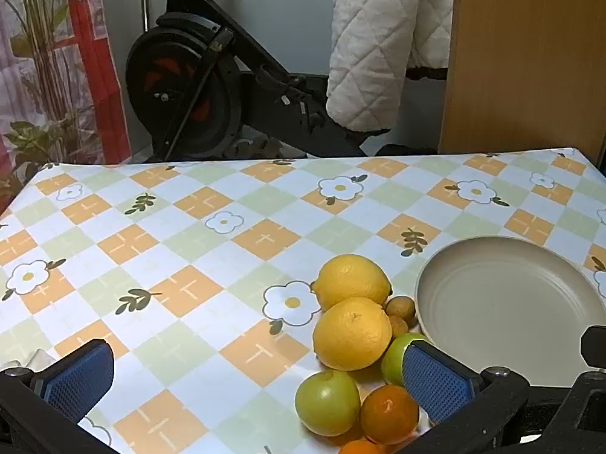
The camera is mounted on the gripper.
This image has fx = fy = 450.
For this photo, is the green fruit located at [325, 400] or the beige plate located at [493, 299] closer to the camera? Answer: The green fruit
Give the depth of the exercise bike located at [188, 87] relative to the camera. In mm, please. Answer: ~1334 millimetres
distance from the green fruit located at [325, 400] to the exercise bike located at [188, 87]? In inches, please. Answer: ~48.0 inches
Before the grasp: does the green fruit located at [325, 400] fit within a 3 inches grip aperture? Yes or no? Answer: Yes
